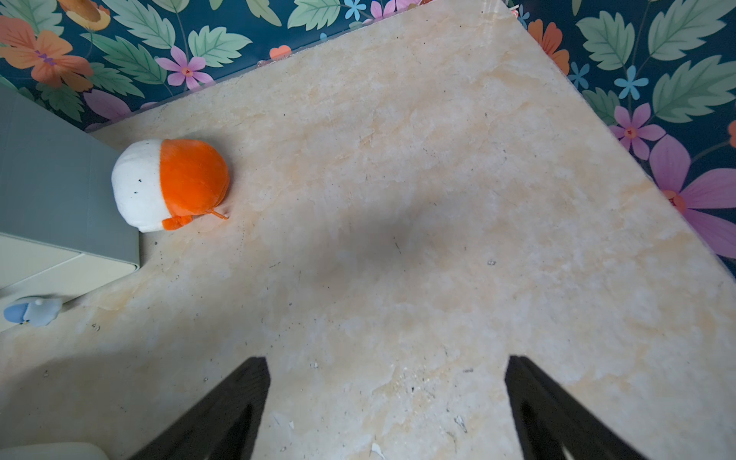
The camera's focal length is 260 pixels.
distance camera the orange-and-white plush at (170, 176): 24.1 cm.
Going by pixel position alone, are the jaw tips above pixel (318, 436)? Yes.
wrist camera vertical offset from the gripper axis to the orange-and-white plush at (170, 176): 1.9 cm up.
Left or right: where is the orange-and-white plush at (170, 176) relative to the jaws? Left.
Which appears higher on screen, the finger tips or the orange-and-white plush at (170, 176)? The orange-and-white plush at (170, 176).
